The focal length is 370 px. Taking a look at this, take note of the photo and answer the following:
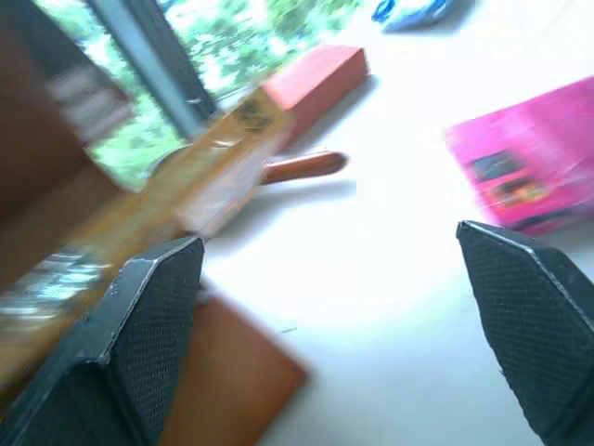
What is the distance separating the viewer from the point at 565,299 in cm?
6.3

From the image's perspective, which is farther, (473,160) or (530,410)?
(473,160)

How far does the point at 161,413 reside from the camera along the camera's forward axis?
71mm

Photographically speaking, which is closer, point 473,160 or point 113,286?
point 113,286

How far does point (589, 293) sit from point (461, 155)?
31.3 cm

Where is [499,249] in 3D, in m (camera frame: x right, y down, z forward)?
(0.046, 0.006, 0.083)

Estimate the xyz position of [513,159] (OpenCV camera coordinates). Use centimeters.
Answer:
(19.3, -5.8, 32.4)

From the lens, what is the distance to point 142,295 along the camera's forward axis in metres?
0.067

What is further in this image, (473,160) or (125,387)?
(473,160)

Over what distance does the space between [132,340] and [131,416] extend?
13mm

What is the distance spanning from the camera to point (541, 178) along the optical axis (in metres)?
0.298

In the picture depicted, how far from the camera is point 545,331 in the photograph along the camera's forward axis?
68 millimetres

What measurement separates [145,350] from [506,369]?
0.254 feet

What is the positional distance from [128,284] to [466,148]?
1.160ft

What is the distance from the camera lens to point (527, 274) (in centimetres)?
7.4

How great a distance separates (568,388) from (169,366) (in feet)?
0.245

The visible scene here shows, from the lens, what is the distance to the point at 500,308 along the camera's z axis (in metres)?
0.083

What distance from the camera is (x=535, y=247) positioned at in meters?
0.074

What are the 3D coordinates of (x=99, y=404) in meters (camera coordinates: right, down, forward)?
(-0.032, 0.029, 0.058)

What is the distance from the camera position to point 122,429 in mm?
62

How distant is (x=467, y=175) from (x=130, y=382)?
1.091 ft
